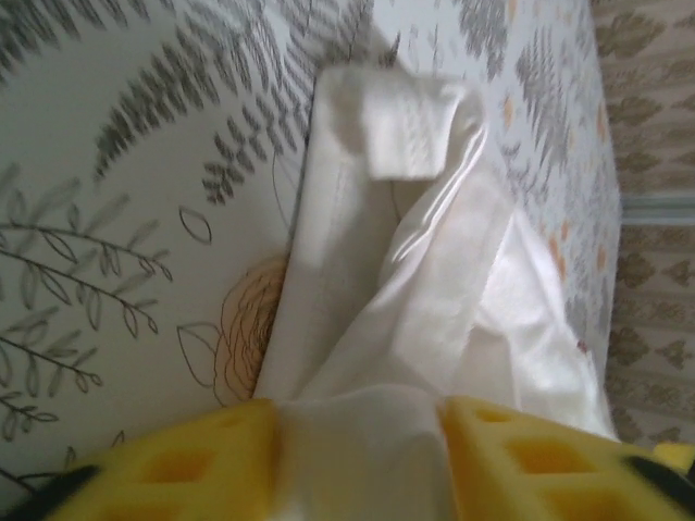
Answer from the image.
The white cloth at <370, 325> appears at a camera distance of 10.5 cm.
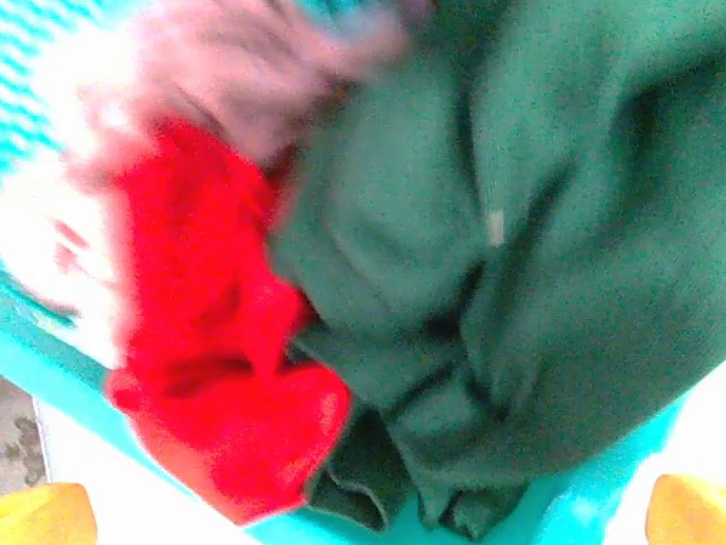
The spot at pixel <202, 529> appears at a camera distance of 27.2 cm.
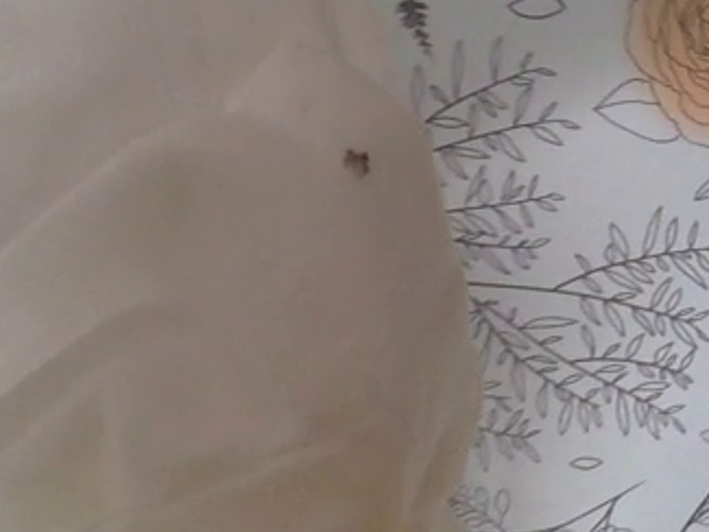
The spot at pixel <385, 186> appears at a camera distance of 14.1 cm.
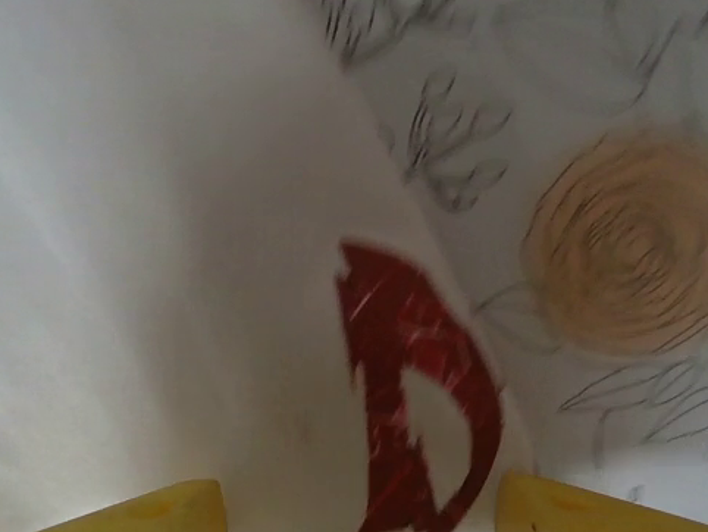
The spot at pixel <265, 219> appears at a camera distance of 9.5 cm.
